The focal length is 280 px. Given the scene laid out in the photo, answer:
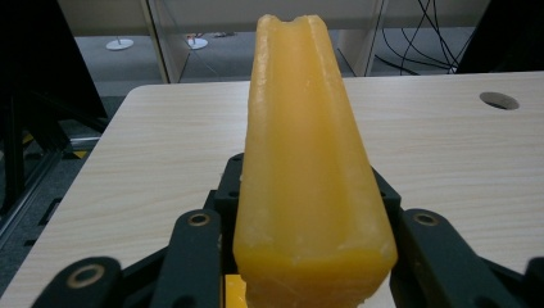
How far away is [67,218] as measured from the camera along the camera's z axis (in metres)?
0.250

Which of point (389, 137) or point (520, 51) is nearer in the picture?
point (389, 137)

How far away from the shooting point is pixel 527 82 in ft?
1.530

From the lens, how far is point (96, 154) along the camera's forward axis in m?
0.311

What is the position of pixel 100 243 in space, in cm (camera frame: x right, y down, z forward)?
(-14.5, 7.5, 23.3)

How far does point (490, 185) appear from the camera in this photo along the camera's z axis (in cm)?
29.4

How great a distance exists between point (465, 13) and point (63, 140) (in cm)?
194.6

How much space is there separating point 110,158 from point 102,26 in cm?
138.3

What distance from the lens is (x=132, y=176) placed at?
0.946ft

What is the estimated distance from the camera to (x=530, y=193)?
0.945 feet

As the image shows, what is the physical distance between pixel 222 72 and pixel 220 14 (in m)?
0.368

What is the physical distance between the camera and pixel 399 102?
0.408 m

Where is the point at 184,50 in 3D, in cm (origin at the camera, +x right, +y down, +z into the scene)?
(-55.3, -65.1, 174.4)

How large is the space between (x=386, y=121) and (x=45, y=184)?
1.344 metres

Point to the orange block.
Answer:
(311, 159)

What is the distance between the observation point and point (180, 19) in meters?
1.382

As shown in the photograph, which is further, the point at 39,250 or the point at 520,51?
the point at 520,51

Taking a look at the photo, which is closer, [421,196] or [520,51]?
[421,196]
